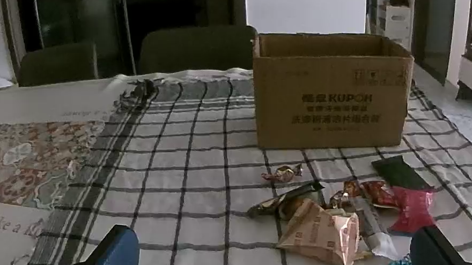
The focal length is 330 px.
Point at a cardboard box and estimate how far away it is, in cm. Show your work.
Position in the image: (324, 90)
Opposite edges: (255, 91), (408, 91)
Span in pixels = 408 - 255 = 153 px
True span: about 22.3 cm
Distance = focal length * true span / span in pixels = 330 * 22.3 / 153 = 48.1 cm
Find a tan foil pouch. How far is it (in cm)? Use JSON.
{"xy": [321, 235], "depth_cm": 31.2}
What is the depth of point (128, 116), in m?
0.636
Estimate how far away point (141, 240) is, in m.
0.340
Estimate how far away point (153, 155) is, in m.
0.504
